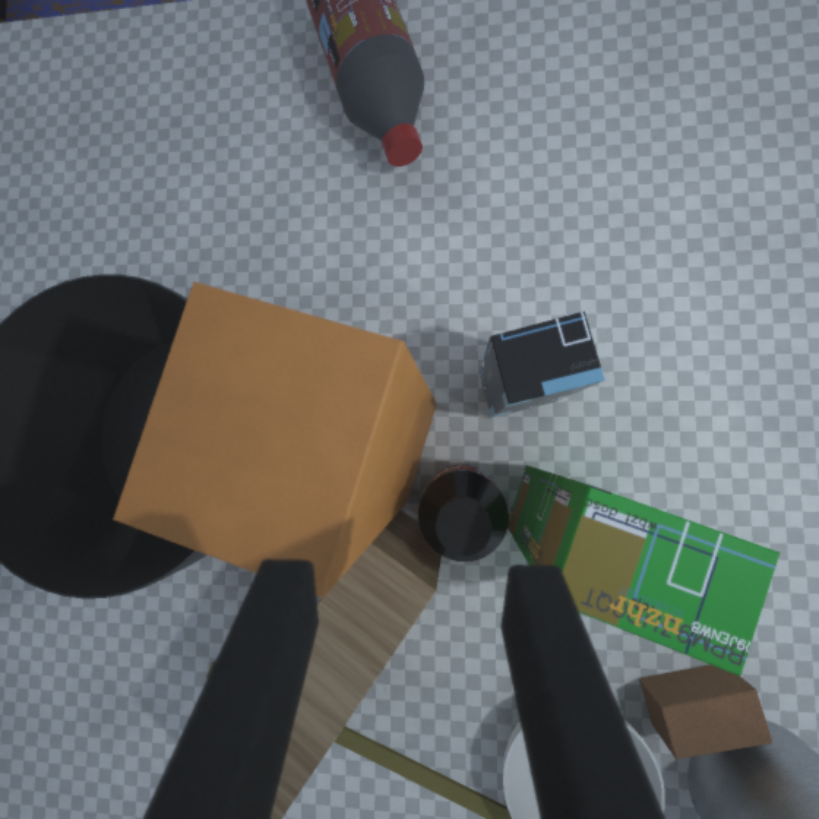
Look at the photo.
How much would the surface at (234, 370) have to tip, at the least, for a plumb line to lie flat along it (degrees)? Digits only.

90

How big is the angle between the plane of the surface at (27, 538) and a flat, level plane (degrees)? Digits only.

88

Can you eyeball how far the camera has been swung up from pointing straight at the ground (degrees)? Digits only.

8

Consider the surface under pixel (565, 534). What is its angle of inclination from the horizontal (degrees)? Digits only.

89

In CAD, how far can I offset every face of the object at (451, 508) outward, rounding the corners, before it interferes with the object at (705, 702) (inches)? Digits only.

6.3

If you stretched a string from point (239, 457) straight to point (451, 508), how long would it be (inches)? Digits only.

5.0

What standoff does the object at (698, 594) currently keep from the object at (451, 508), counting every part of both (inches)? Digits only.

0.5

